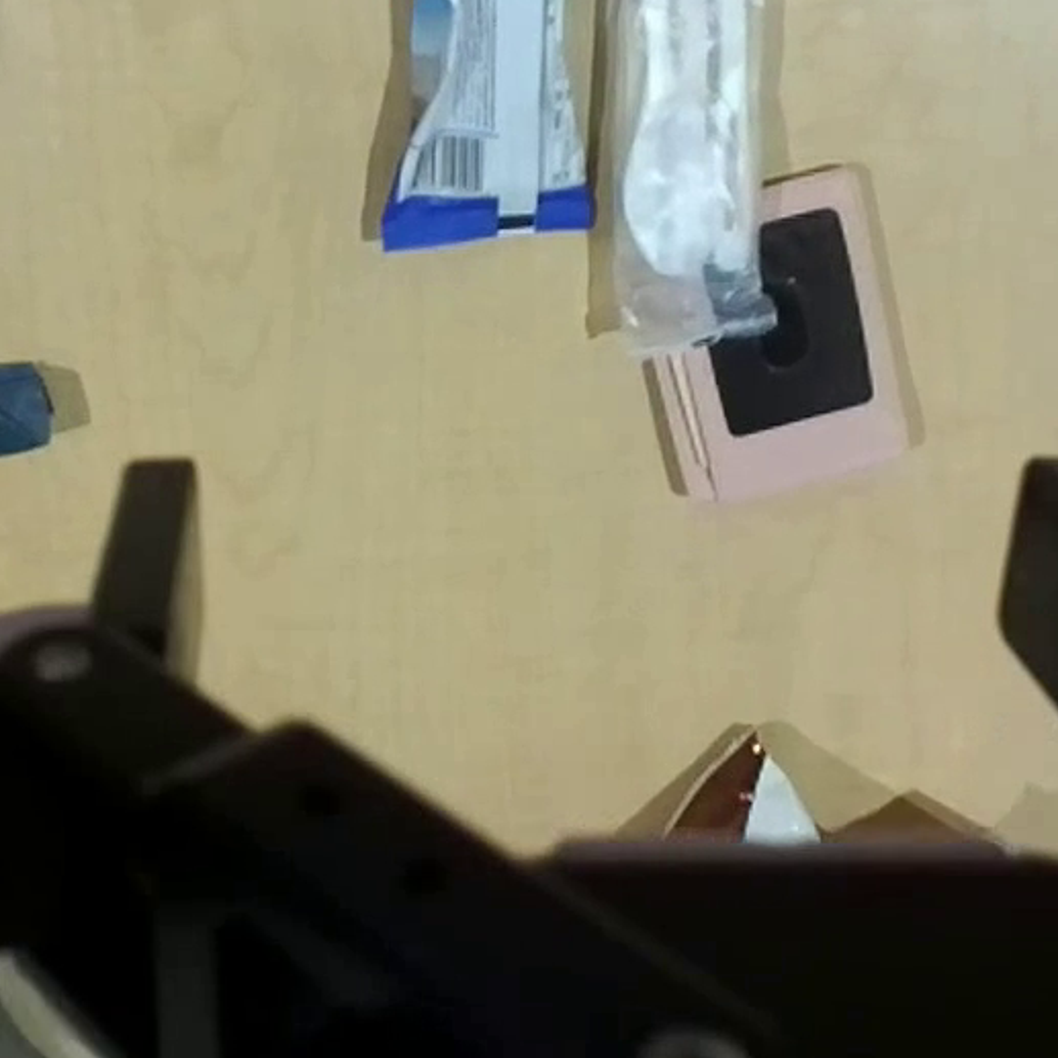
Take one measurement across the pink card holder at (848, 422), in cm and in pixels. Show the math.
Actual size ≈ 8.4 cm
Opposite edges: (645, 362), (890, 312)
Apparent size = √((890 − 645)² + (362 − 312)²) = 250 px
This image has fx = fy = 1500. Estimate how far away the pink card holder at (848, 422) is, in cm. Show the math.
Depth = focal length × actual size ÷ apparent size = 1500 × 8.4 ÷ 250 = 50.4 cm
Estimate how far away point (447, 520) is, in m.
0.572
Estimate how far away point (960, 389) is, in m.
0.535
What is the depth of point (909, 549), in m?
0.563
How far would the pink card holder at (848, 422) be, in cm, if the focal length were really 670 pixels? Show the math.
Depth = focal length × actual size ÷ apparent size = 670 × 8.4 ÷ 250 = 22.5 cm
